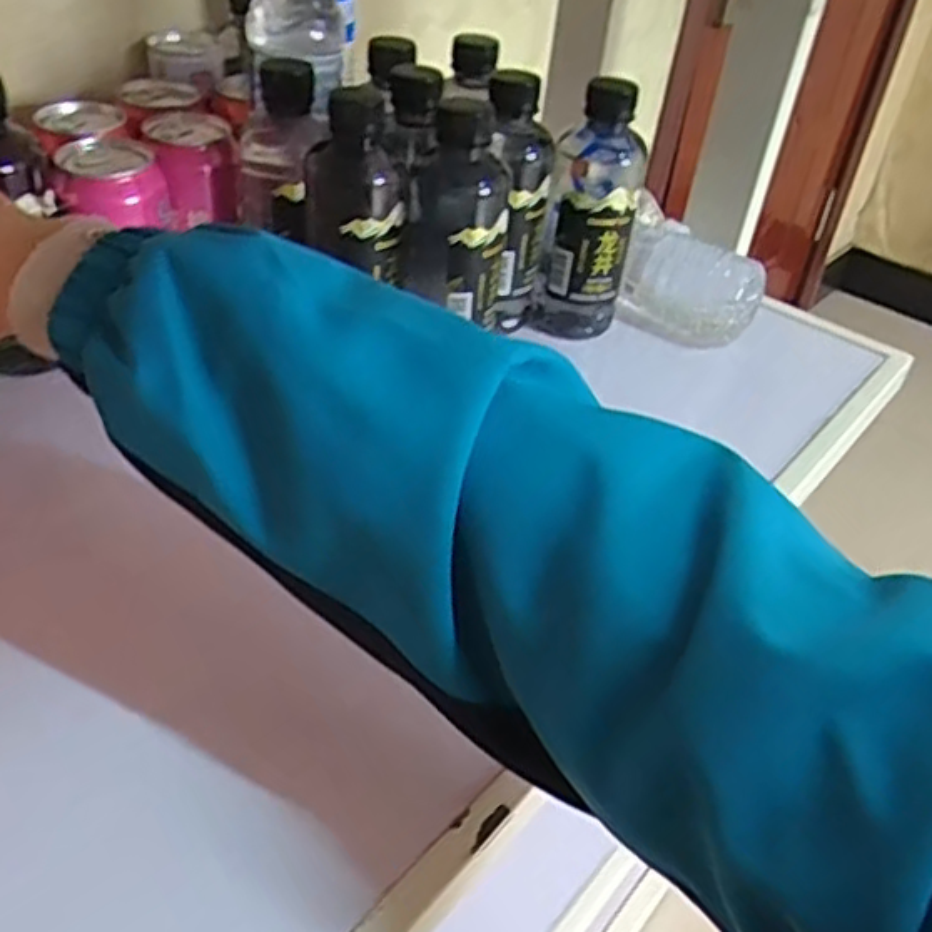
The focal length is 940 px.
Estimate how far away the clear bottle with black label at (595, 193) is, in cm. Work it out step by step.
Edge pixels: (614, 76), (571, 340)
True span ≈ 17.0 cm
Span in pixels = √((614 - 571)² + (340 - 76)²) = 267 px
Distance = focal length · true span / span in pixels = 940 · 17.0 / 267 = 59.9 cm
